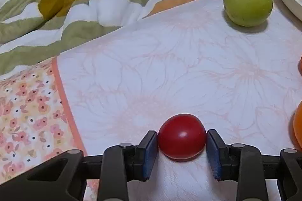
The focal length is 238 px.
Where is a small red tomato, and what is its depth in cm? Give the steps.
Position in the image: (182, 136)
Opposite edges: (182, 114), (182, 161)
Size in pixels = 161 - 114 = 47 px
True size ≈ 3.2 cm
Distance = focal length × true size / size in pixels = 238 × 3.2 / 47 = 16.2 cm
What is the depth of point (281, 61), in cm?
22.6
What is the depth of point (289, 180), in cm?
7.5
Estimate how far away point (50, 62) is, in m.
0.21
